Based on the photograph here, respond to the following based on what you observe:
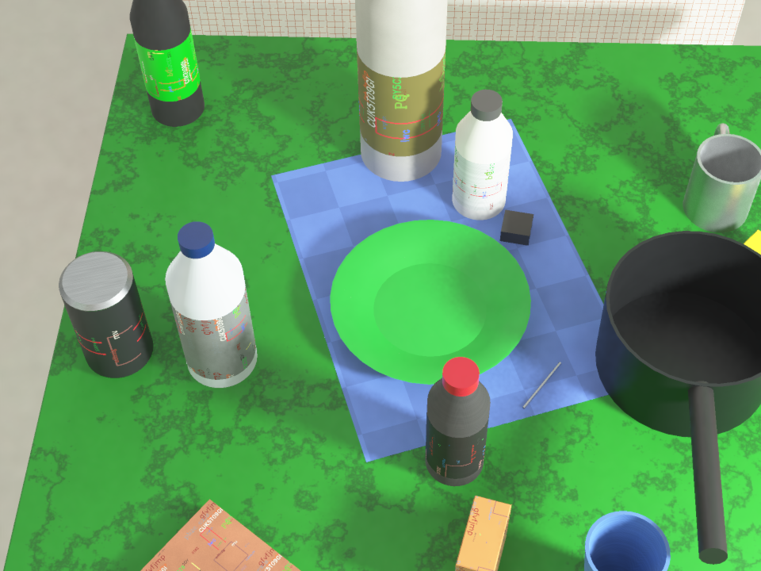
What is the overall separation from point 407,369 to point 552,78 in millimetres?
432

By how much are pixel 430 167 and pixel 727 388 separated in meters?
0.417

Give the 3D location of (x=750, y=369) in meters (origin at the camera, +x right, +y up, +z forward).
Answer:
(0.352, -0.080, 1.180)

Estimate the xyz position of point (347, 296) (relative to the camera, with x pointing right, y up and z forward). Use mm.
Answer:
(-32, -11, 1221)

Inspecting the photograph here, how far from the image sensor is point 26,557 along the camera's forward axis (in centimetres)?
108.3

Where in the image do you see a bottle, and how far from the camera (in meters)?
(456, 423), 1.028 meters

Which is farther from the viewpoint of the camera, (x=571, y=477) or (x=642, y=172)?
(x=642, y=172)

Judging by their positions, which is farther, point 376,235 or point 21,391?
point 21,391

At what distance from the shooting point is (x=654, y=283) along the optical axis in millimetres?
1218

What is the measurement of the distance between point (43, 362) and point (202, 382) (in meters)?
1.019

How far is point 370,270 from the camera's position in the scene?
1.245 metres

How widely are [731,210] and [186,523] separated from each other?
2.030 feet

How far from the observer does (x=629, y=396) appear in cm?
113.4

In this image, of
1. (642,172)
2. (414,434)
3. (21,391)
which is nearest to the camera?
(414,434)

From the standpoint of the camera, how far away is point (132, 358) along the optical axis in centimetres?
116.8

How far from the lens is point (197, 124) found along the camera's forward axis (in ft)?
4.526

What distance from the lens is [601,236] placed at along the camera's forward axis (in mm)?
1280

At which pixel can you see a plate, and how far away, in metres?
(429, 300), 1.231 metres

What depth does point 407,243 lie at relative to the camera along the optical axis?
126.1cm
